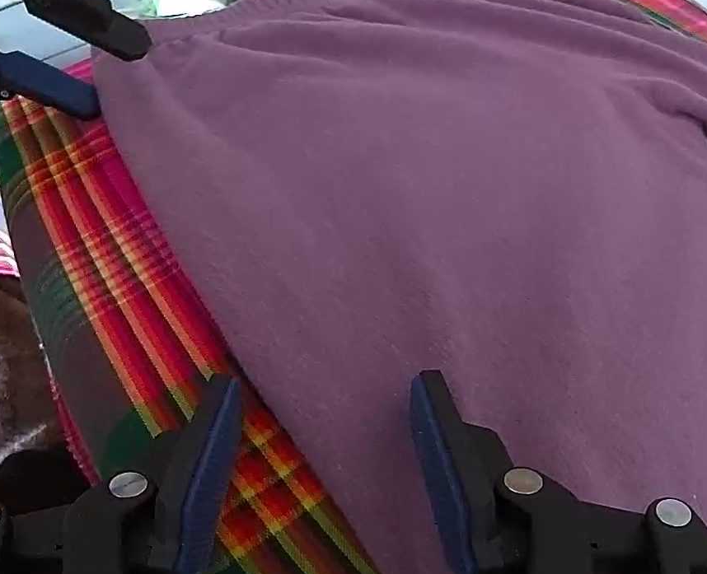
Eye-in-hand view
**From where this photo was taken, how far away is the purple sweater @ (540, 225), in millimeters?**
approx. 159 mm

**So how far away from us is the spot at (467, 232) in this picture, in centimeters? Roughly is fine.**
approx. 16 cm

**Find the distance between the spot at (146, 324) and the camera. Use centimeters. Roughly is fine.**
approx. 14 cm

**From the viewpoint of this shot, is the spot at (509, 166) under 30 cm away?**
yes

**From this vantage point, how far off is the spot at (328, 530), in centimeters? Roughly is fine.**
approx. 11 cm

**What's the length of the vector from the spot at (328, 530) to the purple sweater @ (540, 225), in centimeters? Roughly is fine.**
approx. 11 cm

